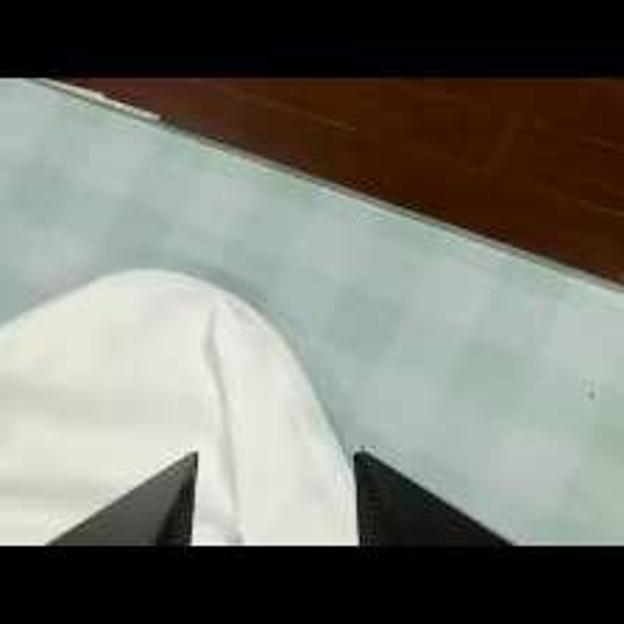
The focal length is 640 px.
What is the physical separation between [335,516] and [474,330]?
0.13 meters

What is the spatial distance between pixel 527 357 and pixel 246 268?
6.70 inches

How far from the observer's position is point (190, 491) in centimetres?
17.8

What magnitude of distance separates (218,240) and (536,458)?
0.22m

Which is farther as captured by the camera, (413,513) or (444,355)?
(444,355)

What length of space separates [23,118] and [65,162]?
5.0cm

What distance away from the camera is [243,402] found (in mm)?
368

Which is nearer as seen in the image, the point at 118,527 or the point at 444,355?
the point at 118,527

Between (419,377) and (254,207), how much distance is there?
0.15 metres

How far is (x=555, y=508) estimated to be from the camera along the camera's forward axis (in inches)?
13.14

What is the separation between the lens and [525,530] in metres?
0.33

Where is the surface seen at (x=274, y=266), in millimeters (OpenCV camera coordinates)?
(2, -49, 388)

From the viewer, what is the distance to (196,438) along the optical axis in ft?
1.21

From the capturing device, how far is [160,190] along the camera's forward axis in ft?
1.35

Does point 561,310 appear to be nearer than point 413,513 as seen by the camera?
No

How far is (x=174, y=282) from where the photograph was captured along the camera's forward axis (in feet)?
1.30

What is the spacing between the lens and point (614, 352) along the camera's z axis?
1.144 feet

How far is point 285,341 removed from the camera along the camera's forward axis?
0.38 meters

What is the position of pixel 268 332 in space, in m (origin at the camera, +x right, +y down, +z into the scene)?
(-0.001, -0.008, 0.378)

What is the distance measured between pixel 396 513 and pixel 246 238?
26.8 cm

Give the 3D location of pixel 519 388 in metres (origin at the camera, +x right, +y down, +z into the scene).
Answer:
(0.136, 0.023, 0.350)
